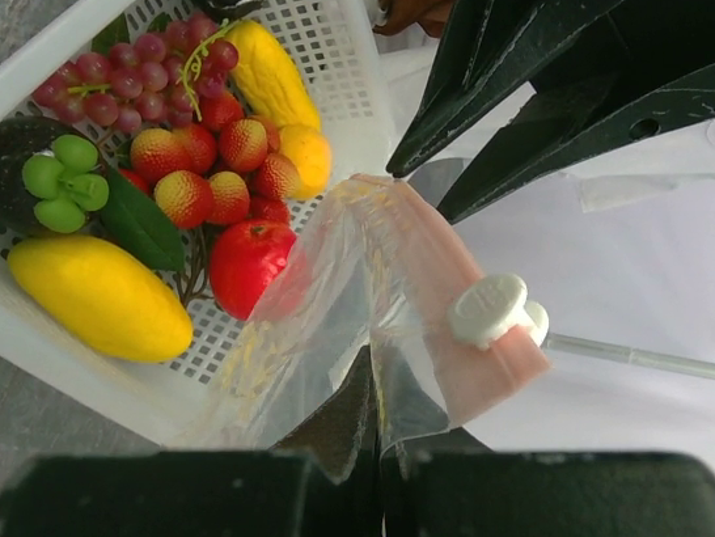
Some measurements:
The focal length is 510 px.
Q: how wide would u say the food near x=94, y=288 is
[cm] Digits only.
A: 5.9
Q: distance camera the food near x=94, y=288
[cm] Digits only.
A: 30.1
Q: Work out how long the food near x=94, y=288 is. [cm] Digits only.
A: 11.5
